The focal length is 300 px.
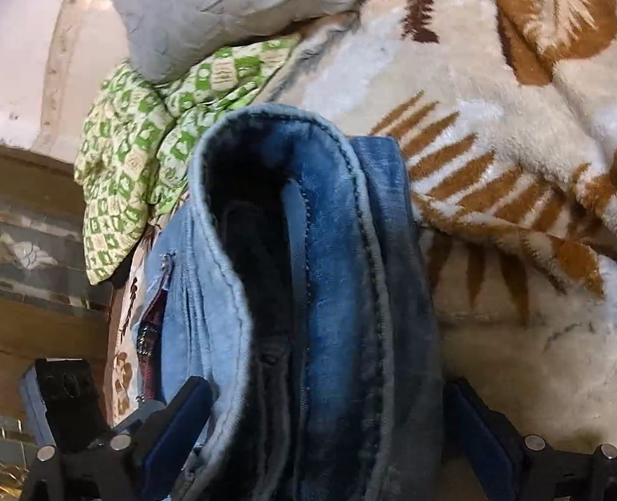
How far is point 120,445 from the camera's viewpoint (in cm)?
5.7

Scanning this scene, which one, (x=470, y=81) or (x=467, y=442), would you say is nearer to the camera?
(x=467, y=442)

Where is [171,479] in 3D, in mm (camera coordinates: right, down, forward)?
(-42, 65, 63)

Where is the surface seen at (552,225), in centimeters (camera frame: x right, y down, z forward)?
(8.6, -1.3, 8.1)

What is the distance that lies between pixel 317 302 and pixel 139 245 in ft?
1.881

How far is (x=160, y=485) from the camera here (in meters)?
0.057

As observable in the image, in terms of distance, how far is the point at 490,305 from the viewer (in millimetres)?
94

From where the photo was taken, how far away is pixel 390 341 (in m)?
0.086

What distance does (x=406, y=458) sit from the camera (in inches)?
2.90

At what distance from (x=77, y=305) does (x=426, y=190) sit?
3.859 feet

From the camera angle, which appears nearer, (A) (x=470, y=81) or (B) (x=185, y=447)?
(B) (x=185, y=447)

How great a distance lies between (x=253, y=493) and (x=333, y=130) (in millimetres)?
137

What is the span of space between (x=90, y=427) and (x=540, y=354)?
300mm

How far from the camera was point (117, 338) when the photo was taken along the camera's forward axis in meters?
0.568

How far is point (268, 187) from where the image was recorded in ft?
0.424

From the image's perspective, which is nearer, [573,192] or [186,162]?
[573,192]

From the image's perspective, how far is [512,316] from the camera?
0.282ft

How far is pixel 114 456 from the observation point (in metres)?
0.052

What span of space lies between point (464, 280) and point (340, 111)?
0.503 feet

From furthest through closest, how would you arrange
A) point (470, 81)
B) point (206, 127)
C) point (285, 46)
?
point (206, 127), point (285, 46), point (470, 81)

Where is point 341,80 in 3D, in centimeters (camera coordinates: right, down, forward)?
(2.5, -13.9, 21.6)

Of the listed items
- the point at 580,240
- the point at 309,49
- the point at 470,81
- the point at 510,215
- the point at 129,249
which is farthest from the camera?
the point at 129,249

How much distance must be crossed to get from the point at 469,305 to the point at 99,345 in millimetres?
1174
